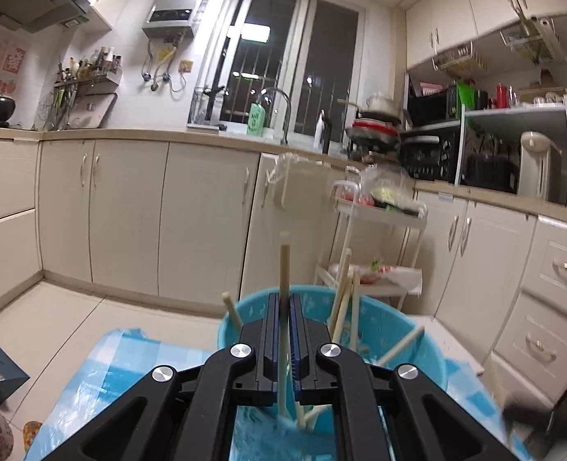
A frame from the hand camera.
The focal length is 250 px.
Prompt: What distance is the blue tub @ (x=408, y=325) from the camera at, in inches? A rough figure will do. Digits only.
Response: 6

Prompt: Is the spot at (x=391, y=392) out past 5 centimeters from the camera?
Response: yes

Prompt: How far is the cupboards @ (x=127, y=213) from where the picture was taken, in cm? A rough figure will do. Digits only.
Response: 91

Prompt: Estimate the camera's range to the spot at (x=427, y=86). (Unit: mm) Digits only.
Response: 1287

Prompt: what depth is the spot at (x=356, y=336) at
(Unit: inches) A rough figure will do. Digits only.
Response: 7

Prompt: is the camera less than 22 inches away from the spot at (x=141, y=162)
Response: no

